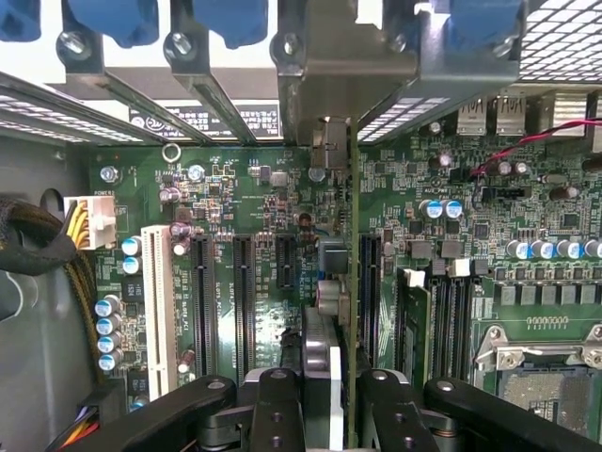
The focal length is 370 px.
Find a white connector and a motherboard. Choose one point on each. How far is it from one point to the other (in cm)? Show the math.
White connector: at (160, 303), depth ≈ 17.3 cm
Motherboard: at (480, 277), depth ≈ 17.4 cm
Offset in the image plane ≈ 15.1 cm
Depth offset = 17.4 − 17.3 = 0.1 cm
Total distance = √(offset in the image plane² + depth offset²) = √(15.1² + 0.1²) = 15.1 cm
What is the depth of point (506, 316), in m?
0.190
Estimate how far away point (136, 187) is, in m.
0.178
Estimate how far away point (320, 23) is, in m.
0.068
